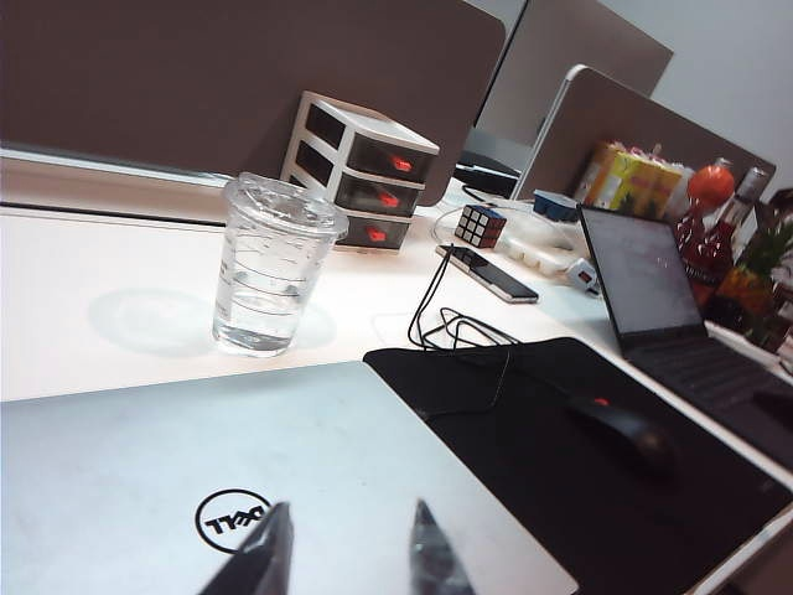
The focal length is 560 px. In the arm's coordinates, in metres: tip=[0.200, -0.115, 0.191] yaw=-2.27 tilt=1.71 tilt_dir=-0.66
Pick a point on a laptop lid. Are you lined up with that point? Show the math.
Laptop lid: pixel (125, 471)
Going straight down, the gripper lands: below the image
Offset right in the image ~ -0.093 m
Offset up in the image ~ 0.157 m
Image right, in the arm's axes = (cos(yaw), sin(yaw)) = (cos(-2.27), sin(-2.27)) = (-0.644, -0.765)
Image up, in the arm's axes = (-sin(yaw), cos(yaw)) = (0.765, -0.644)
Move = offset right * image right + offset up * image up = -0.093 * (-0.644, -0.765) + 0.157 * (0.765, -0.644) = (0.180, -0.030) m
Target = tip + move = (0.200, -0.115) + (0.180, -0.030) = (0.380, -0.145) m
Distance to move = sqrt(0.180**2 + (-0.030)**2) = 0.182 m
Lined up (within 0.02 m)? 0.182 >= 0.02, so no
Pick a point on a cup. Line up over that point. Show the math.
Cup: pixel (274, 265)
Going straight down, the gripper lands: below the image
Offset right in the image ~ -0.069 m
Offset up in the image ~ 0.313 m
Image right, in the arm's axes = (cos(yaw), sin(yaw)) = (cos(-2.27), sin(-2.27)) = (-0.644, -0.765)
Image up, in the arm's axes = (-sin(yaw), cos(yaw)) = (0.765, -0.644)
Move = offset right * image right + offset up * image up = -0.069 * (-0.644, -0.765) + 0.313 * (0.765, -0.644) = (0.284, -0.149) m
Target = tip + move = (0.200, -0.115) + (0.284, -0.149) = (0.484, -0.264) m
Distance to move = sqrt(0.284**2 + (-0.149)**2) = 0.321 m
Lined up already (within 0.02 m)? 0.321 >= 0.02, so no
